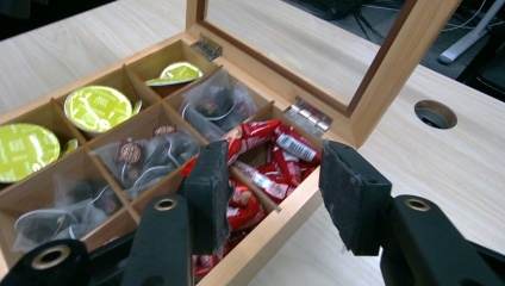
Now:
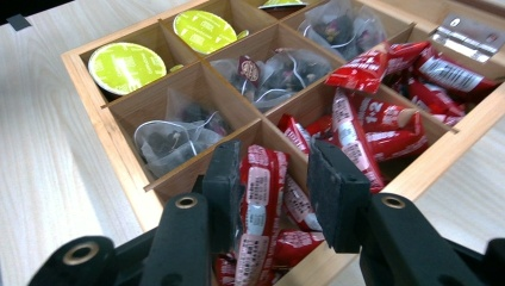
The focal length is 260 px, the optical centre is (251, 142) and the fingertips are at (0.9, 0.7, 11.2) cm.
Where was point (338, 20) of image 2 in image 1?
[217, 95]
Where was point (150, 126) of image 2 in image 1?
[29, 218]
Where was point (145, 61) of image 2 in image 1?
[36, 142]
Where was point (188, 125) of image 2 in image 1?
[72, 208]
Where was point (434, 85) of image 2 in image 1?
[289, 154]
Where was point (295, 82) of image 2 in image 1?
[172, 161]
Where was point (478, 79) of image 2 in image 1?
[313, 153]
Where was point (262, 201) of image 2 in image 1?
out of view
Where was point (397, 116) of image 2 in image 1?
[240, 197]
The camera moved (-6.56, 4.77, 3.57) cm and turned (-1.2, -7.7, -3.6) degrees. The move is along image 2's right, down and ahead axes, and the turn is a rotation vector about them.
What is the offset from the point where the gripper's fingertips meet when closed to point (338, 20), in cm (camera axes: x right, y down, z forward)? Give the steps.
Same point in image 1: (217, 95)
Lens distortion: small
With the camera's turn undone = (217, 95) rotated by (1.2, 7.7, 3.6) degrees = (255, 89)
Disparity in x = 255 - 338 = -83 px
Pixels from centre = 255 - 251 = 4 px
Depth = (focal length × move right - pixels from centre × move ahead) / disparity = (260 × (-6.56) - 4 × 3.57) / (-83) = (-1705.6 - 14.28) / (-83) = -1719.88 / (-83) = 20.7 cm
Right of the camera = (x - centre x) × depth / focal length = (338 - 251) × 20.7 / 260 = 6.9 cm
Down from the camera = (y - centre y) × depth / focal length = (20 - 142) × 20.7 / 260 = -9.7 cm
Offset = (right, down, depth) - fingertips = (6.9, -9.7, 20.7) - (0.9, 0.7, 11.2) = (6.0, -10.4, 9.5) cm
Between the fingers? no
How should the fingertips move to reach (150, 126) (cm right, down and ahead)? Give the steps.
Same point in image 1: (29, 218)
Lens distortion: small
With the camera's turn undone = (29, 218) rotated by (1.2, 7.7, 3.6) degrees = (81, 194)
Disparity in x = 81 - 150 = -69 px
Pixels from centre = 81 - 251 = -170 px
Depth = (focal length × move right - pixels from centre × move ahead) / disparity = (260 × (-6.56) - (-170) × 3.57) / (-69) = (-1705.6 - (-606.9)) / (-69) = -1098.7 / (-69) = 15.9 cm
Right of the camera = (x - centre x) × depth / focal length = (150 - 251) × 15.9 / 260 = -6.2 cm
Down from the camera = (y - centre y) × depth / focal length = (126 - 142) × 15.9 / 260 = -1.0 cm
Offset = (right, down, depth) - fingertips = (-6.2, -1.0, 15.9) - (0.9, 0.7, 11.2) = (-7.1, -1.7, 4.7) cm
Between the fingers? no
